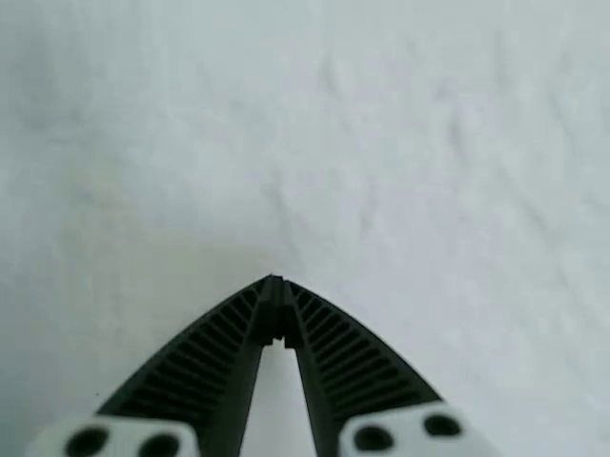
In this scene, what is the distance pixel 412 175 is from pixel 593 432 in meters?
0.095

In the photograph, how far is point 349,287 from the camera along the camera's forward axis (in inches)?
5.36

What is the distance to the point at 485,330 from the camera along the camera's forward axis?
132mm

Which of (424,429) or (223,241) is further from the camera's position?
(223,241)

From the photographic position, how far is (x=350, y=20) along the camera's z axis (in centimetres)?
13.6

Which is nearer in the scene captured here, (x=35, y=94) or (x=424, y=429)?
(x=424, y=429)

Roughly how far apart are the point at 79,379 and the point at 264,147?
3.89 inches

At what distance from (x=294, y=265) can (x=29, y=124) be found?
0.103 meters

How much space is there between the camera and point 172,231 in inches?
5.57

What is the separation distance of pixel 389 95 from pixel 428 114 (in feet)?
0.044

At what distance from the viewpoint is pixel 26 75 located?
5.79 inches

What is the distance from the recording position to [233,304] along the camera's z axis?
0.378 feet

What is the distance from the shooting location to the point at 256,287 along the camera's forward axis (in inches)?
4.90

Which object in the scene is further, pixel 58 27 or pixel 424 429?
pixel 58 27

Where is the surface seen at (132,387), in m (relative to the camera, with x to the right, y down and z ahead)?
(-0.034, 0.031, 0.084)

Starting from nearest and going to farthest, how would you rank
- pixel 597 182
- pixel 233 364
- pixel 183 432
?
pixel 183 432 < pixel 233 364 < pixel 597 182

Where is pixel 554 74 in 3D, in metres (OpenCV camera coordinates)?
(0.075, -0.047, 0.130)

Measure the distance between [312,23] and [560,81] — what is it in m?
0.078

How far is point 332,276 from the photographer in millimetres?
137

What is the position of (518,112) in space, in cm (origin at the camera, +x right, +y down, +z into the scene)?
(6.5, -3.5, 13.2)

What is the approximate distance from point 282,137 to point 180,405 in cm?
8.6

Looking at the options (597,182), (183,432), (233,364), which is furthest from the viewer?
(597,182)

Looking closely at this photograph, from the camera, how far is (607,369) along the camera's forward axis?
12.9 cm
